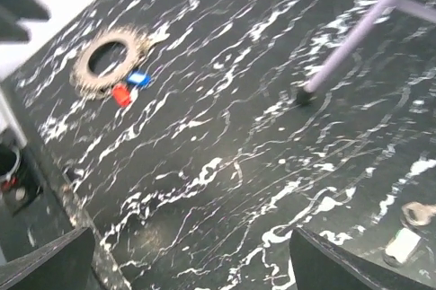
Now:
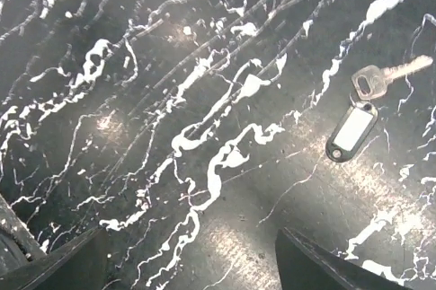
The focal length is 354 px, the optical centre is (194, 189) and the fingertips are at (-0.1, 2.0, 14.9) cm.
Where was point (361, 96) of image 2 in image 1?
[409, 221]
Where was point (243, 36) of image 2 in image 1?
[323, 170]
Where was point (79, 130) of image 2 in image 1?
[188, 217]
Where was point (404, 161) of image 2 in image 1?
out of view
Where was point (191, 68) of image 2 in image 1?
[282, 186]
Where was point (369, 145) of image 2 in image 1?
[416, 257]
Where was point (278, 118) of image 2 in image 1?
[346, 229]
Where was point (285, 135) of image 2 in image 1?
[351, 241]
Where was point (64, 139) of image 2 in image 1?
[175, 222]
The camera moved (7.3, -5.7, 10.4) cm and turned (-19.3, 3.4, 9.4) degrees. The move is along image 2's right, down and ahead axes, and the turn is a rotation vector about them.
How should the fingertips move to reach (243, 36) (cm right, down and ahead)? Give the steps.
Same point in image 1: (323, 170)
Lens distortion: small
Corrected for the turn = (323, 170) rotated by (19.3, -3.4, -9.4) degrees = (295, 24)
Parallax in x = 295 − 243 = 52 px
Pixels from centre = 295 − 194 = 101 px
Depth = (focal length × move right − pixels from centre × move ahead) / parallax = (354 × 7.3 − 101 × 10.4) / 52 = (2584.2 − 1050.4) / 52 = 1533.8 / 52 = 29.5 cm
Right of the camera = (x − centre x) × depth / focal length = (243 − 194) × 29.5 / 354 = 4.1 cm
Down from the camera = (y − centre y) × depth / focal length = (36 − 189) × 29.5 / 354 = -12.8 cm
From the fingertips = (right, down, depth) − fingertips = (4.1, -12.8, 29.5) − (-0.1, 2.0, 14.9) = (4.2, -14.8, 14.6) cm
Between the fingers? no
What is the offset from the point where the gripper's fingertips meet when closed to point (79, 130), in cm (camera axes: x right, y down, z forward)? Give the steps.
Same point in image 1: (188, 217)
Lens distortion: small
Corrected for the turn = (188, 217) rotated by (19.3, -3.4, -9.4) degrees = (161, 98)
Parallax in x = 161 − 79 = 82 px
Pixels from centre = 161 − 194 = -33 px
Depth = (focal length × move right − pixels from centre × move ahead) / parallax = (354 × 7.3 − (-33) × 10.4) / 82 = (2584.2 − (-343.2)) / 82 = 2927.4 / 82 = 35.7 cm
Right of the camera = (x − centre x) × depth / focal length = (79 − 194) × 35.7 / 354 = -11.6 cm
Down from the camera = (y − centre y) × depth / focal length = (130 − 189) × 35.7 / 354 = -6.0 cm
From the fingertips = (right, down, depth) − fingertips = (-11.6, -6.0, 35.7) − (-0.1, 2.0, 14.9) = (-11.5, -8.0, 20.8) cm
Between the fingers? no
